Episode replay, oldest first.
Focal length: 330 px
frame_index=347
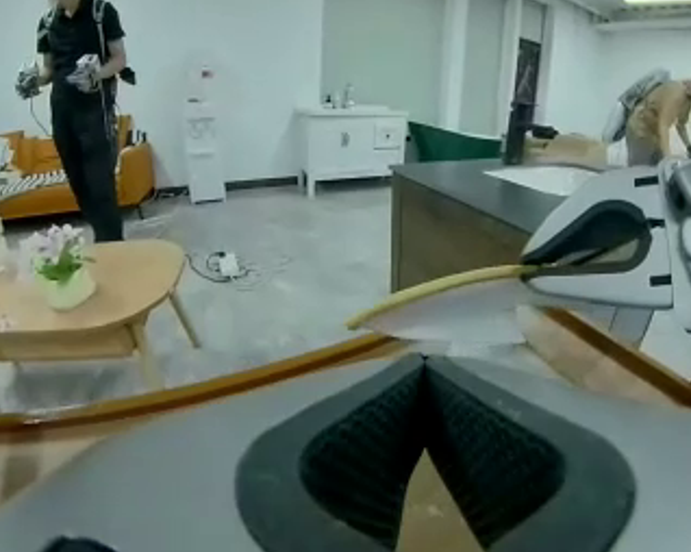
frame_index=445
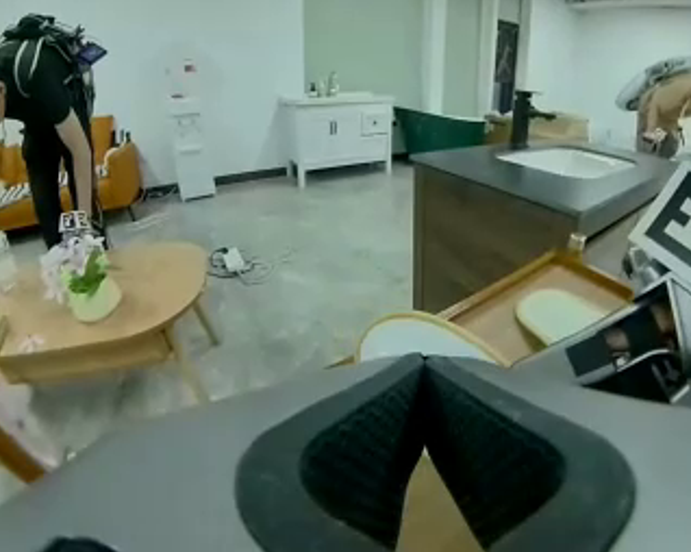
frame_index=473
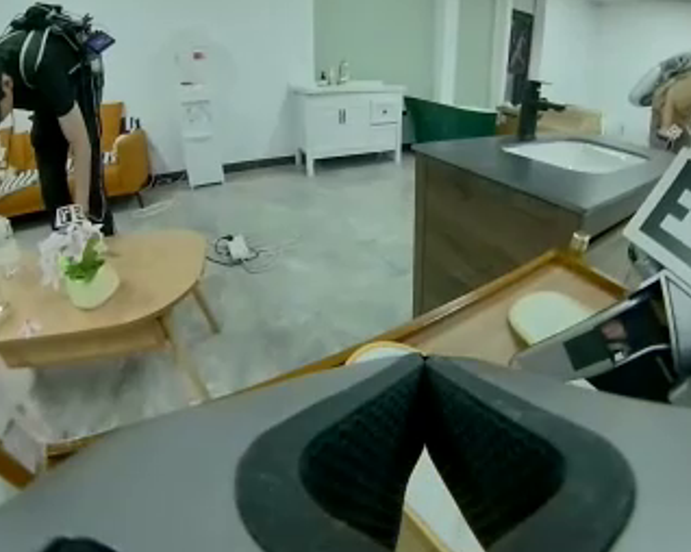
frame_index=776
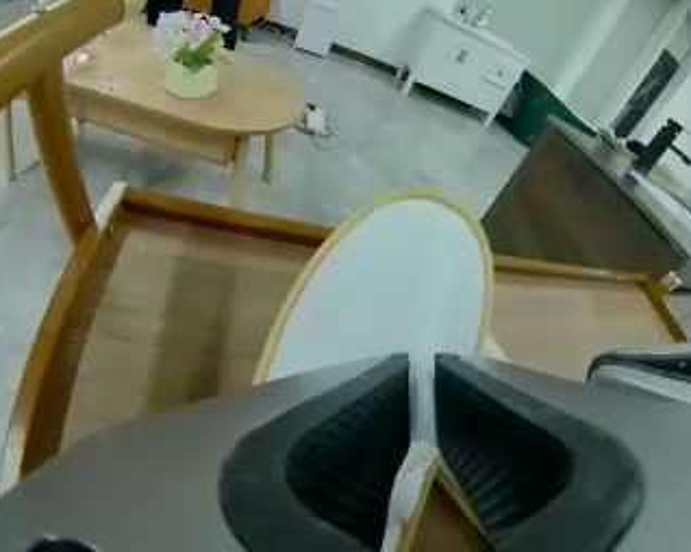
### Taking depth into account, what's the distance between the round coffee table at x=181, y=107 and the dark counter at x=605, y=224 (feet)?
3.0

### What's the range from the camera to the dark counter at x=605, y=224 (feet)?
1.6

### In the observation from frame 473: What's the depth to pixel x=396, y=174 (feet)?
9.1

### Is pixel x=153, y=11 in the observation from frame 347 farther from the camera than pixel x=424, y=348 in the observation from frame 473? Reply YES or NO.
YES

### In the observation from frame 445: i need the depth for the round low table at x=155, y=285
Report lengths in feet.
2.8

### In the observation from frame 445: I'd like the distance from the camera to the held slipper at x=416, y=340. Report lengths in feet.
0.8

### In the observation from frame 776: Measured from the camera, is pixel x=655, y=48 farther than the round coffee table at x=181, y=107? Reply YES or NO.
YES

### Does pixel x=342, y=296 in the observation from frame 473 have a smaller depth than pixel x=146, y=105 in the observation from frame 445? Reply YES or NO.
YES

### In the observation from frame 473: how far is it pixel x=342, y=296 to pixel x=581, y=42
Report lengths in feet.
17.8

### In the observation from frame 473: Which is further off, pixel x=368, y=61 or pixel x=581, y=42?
pixel x=581, y=42

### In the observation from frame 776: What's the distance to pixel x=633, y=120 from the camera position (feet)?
10.0

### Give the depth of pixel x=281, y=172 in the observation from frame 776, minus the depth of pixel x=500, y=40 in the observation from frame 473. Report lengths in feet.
-5.9

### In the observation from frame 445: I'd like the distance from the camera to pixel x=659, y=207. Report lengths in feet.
0.4

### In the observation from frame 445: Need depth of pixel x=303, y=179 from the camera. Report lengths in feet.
9.3

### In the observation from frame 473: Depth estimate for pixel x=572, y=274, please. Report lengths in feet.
1.3

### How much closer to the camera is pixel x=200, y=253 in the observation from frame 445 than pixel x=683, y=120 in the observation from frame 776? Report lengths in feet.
5.6

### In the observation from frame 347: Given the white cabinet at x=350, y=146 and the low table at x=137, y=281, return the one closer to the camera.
low table

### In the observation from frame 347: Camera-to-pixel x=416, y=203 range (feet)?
2.2

